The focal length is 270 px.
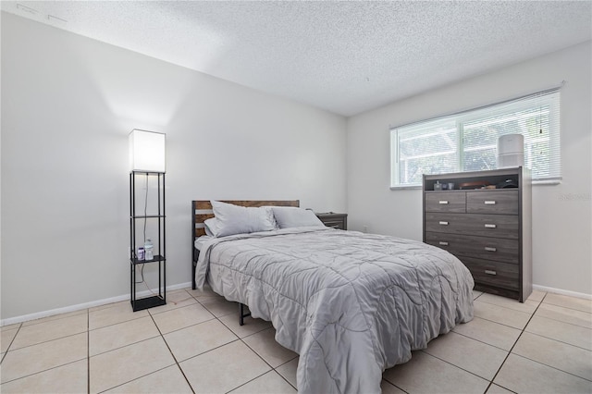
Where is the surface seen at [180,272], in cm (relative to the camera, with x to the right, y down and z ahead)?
(-131, 86, 302)

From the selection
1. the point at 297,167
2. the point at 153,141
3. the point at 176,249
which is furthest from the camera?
the point at 297,167

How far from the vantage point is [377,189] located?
441cm

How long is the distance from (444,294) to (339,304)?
0.94 meters

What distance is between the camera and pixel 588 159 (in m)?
2.61

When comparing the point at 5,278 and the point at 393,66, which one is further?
the point at 393,66

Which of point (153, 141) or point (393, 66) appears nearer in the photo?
point (153, 141)

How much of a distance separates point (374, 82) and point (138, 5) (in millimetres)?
2673

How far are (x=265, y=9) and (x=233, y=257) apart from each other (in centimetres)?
204

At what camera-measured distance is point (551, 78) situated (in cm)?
281

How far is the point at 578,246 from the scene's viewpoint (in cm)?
266

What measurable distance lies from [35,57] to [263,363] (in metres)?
3.07

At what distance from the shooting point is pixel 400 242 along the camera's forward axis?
89.8 inches

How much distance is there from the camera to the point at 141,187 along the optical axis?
109 inches

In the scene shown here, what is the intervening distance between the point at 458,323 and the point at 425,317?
2.32 feet

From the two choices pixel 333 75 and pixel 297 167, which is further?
pixel 297 167

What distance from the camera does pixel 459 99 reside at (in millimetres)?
3482

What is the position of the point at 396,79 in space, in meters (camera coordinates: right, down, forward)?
(1.28, -1.51, 3.39)

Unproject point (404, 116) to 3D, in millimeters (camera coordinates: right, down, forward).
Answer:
(1663, -1238, 4066)

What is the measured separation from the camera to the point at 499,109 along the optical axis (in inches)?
125

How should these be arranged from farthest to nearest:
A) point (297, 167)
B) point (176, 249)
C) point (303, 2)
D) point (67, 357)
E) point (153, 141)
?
point (297, 167), point (176, 249), point (153, 141), point (303, 2), point (67, 357)

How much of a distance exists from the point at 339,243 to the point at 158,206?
186cm

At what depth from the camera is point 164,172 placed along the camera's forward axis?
2549mm
